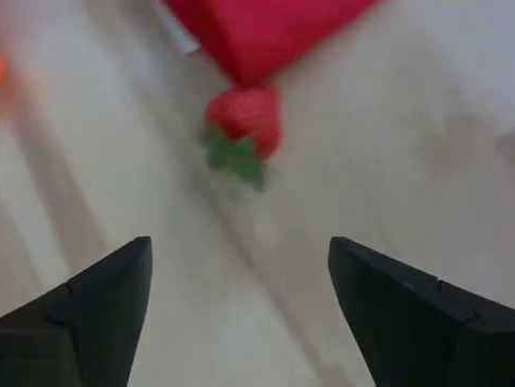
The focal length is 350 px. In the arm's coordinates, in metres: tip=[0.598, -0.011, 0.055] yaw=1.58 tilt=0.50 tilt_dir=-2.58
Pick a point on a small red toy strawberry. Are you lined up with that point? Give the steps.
Small red toy strawberry: pixel (245, 128)
Going straight down, the gripper lands at: (271, 242)
Error right in the image ≈ -0.008 m
Error up in the image ≈ 0.046 m
Image right, in the arm's axes = (cos(yaw), sin(yaw)) = (cos(1.58), sin(1.58)) = (-0.009, 1.000)
Image up, in the arm's axes = (-sin(yaw), cos(yaw)) = (-1.000, -0.009)
Move = error right * image right + error up * image up = -0.008 * (-0.009, 1.000) + 0.046 * (-1.000, -0.009) = (-0.046, -0.008) m
New position = tip + move = (0.598, -0.011) + (-0.046, -0.008) = (0.552, -0.019) m
Length of the move = sqrt((-0.046)^2 + (-0.008)^2) = 0.047 m
Lined up (within 0.02 m)? 0.047 >= 0.02, so no
